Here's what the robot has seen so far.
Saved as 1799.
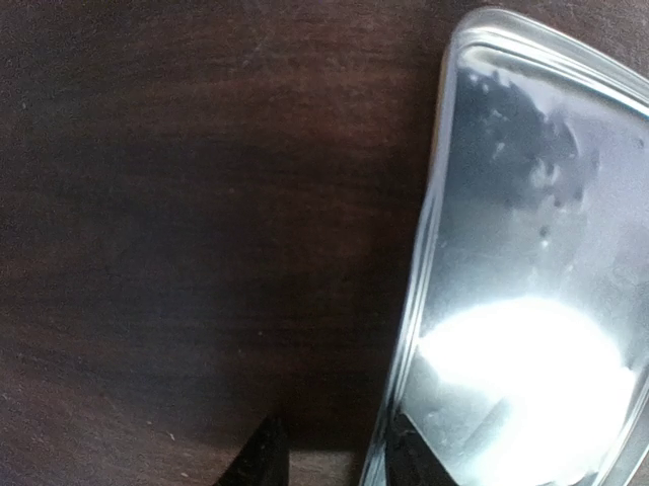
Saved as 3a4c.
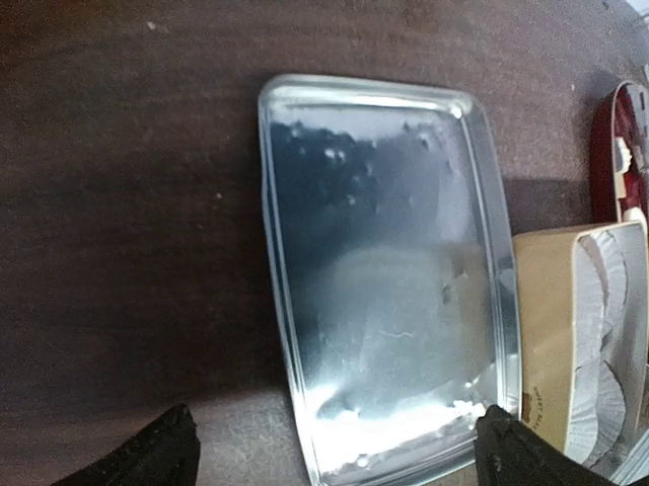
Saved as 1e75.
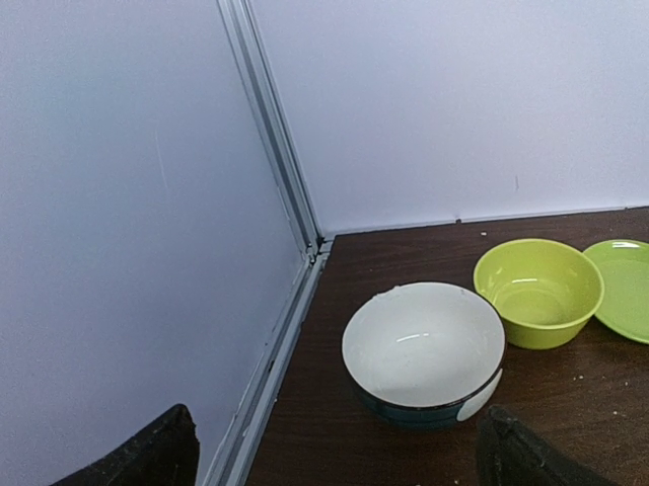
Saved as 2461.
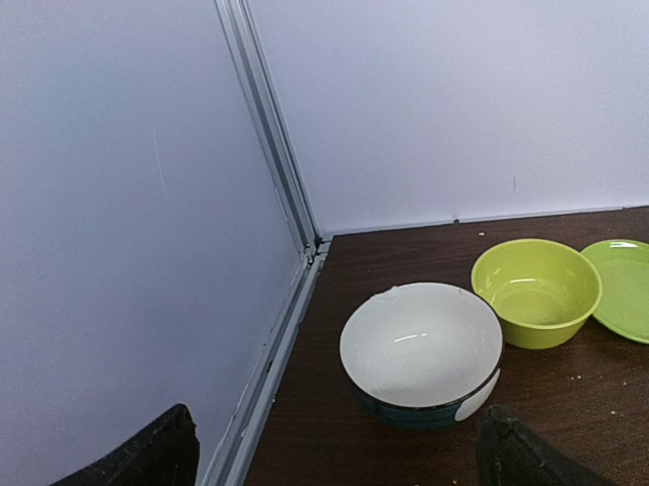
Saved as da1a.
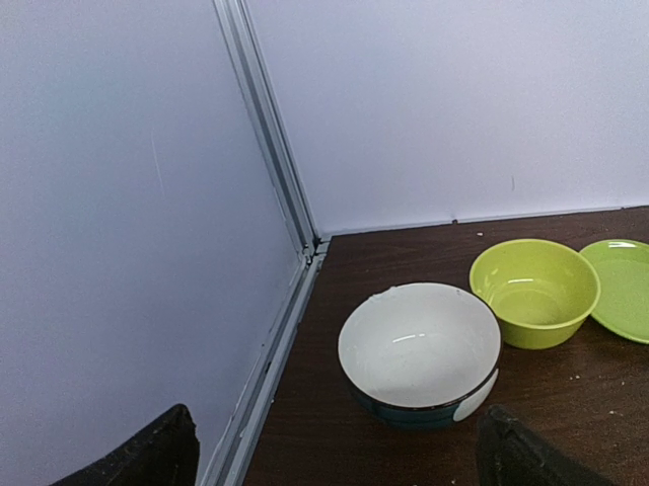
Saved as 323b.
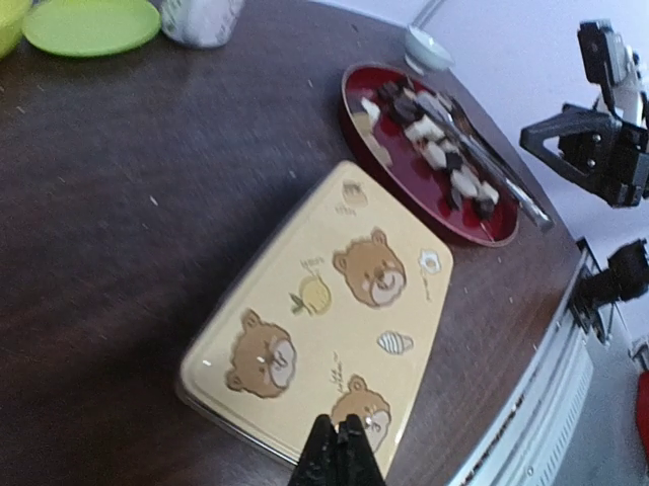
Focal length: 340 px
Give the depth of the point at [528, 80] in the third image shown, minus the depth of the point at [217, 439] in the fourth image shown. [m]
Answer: 0.070 m.
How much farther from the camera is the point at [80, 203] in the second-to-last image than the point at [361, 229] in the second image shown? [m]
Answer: 0.036 m.
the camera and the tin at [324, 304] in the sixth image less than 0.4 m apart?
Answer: Yes.
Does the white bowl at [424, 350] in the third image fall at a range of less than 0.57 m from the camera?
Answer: Yes.
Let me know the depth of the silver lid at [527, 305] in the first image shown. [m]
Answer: 0.085 m.
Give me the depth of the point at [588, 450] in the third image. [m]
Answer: 0.161 m.
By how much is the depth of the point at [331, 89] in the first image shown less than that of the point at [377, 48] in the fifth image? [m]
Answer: 0.292 m.
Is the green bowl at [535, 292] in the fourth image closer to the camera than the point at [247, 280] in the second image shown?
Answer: No.
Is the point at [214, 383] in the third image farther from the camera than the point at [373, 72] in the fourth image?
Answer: No.
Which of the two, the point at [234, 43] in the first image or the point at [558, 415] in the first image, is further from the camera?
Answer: The point at [558, 415] in the first image.
